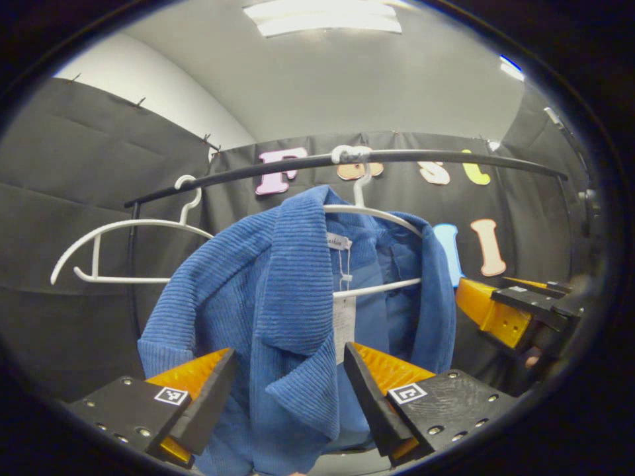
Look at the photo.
Out of the surface at (251, 195) and the blue jacket at (284, 297), closest to the camera is the blue jacket at (284, 297).
The straight-line distance between the blue jacket at (284, 297) and the surface at (229, 256) is 5.4 centimeters.
The scene depth at the surface at (182, 156) is 99.9 centimeters.
By my estimate, the surface at (458, 195) is 87.1 centimeters from the camera.
Between the surface at (229, 256) and the surface at (350, 112), the one that comes first in depth is the surface at (229, 256).
